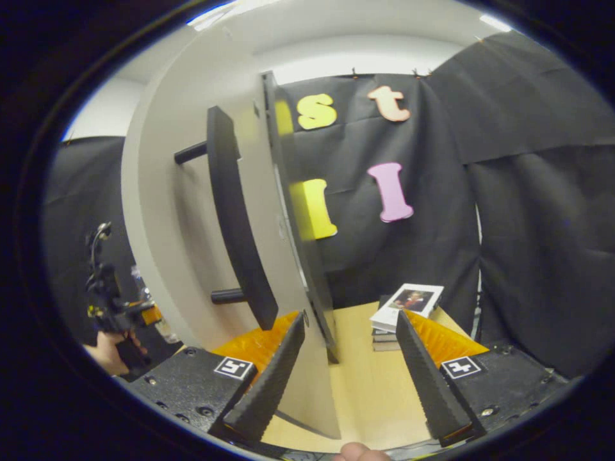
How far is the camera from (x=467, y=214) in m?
0.741

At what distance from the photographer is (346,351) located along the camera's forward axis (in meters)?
0.527

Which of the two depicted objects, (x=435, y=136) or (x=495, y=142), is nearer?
(x=495, y=142)

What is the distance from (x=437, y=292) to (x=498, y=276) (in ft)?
1.578

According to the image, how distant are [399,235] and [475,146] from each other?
0.614 metres

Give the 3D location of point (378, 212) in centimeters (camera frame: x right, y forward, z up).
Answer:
(31.2, 86.3, 9.3)

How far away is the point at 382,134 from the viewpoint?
846 millimetres

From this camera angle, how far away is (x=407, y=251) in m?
0.841

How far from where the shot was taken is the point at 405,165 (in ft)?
2.673

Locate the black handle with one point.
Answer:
(233, 218)

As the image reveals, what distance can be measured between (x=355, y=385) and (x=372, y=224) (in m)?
0.715

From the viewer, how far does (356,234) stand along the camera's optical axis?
2.886 feet

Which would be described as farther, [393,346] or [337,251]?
[337,251]

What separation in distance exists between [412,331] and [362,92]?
1.214 metres

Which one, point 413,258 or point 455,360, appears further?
point 413,258

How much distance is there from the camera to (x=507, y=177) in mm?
499

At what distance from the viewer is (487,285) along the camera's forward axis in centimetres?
69.7

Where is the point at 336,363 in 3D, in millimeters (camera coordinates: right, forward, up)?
(62, 484, -442)
